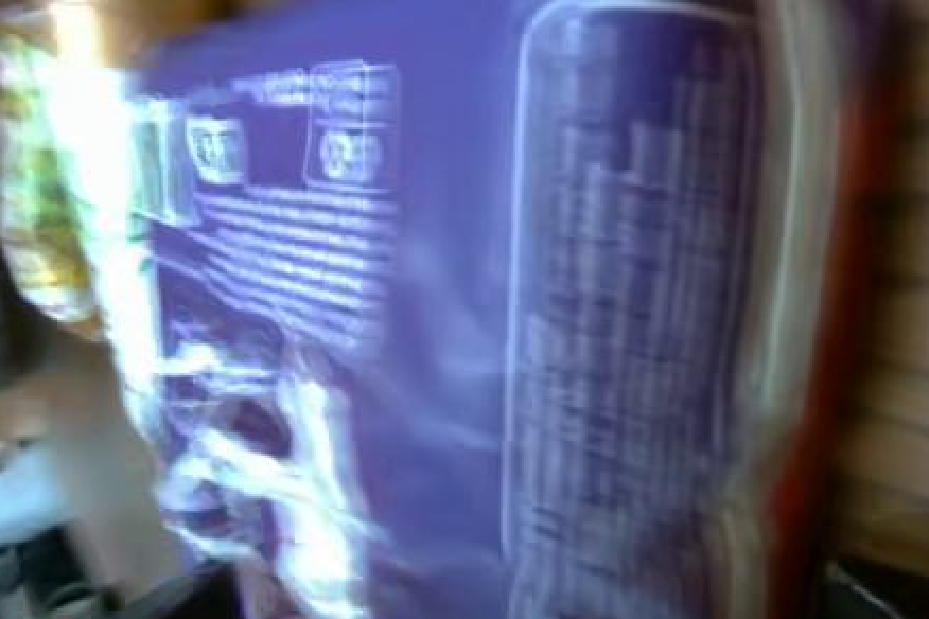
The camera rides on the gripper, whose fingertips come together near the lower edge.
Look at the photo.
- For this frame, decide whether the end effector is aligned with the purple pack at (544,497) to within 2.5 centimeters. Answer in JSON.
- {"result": true}
